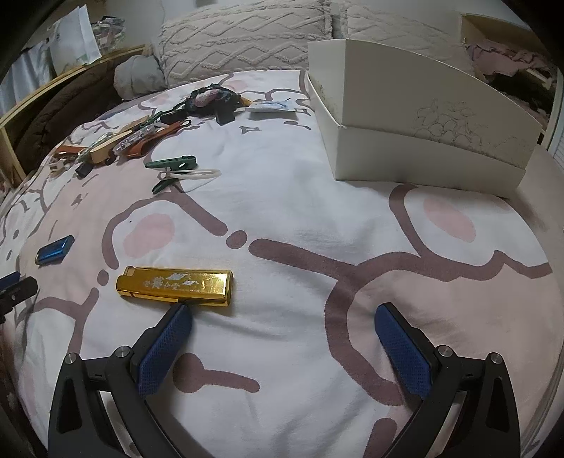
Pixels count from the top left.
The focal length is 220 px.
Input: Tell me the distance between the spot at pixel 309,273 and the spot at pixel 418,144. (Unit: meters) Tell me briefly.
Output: 0.140 m or so.
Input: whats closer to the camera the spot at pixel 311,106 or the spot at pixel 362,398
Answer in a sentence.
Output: I'd say the spot at pixel 362,398.
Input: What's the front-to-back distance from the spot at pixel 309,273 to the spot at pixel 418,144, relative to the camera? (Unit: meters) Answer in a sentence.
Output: The gap is 0.030 m.
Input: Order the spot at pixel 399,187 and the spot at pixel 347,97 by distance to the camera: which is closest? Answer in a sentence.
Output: The closer one is the spot at pixel 347,97.
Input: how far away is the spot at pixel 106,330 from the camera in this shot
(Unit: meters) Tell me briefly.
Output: 0.089 m.
